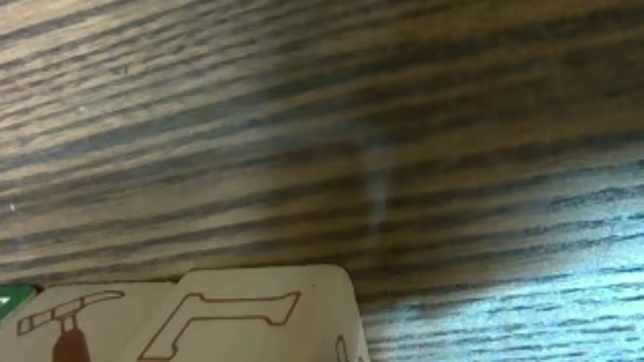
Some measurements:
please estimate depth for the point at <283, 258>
4 inches
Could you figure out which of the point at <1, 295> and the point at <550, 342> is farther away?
The point at <1, 295>
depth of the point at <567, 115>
3 inches
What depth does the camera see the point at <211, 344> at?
4 inches
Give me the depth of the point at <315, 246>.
4 inches
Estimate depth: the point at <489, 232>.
4 inches
